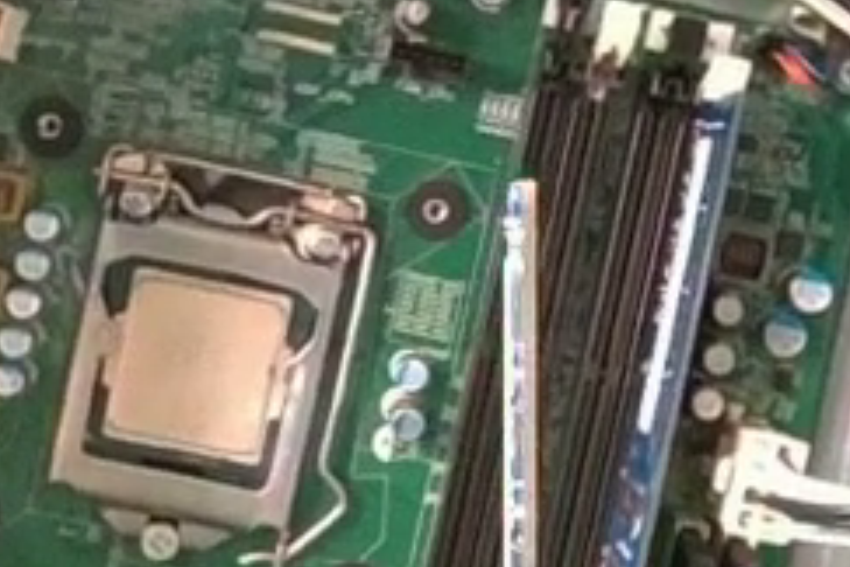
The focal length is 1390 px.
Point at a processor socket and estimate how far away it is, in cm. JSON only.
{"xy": [229, 274], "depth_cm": 26.1}
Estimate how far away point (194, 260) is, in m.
0.262
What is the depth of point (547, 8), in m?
0.269
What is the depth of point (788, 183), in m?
0.271
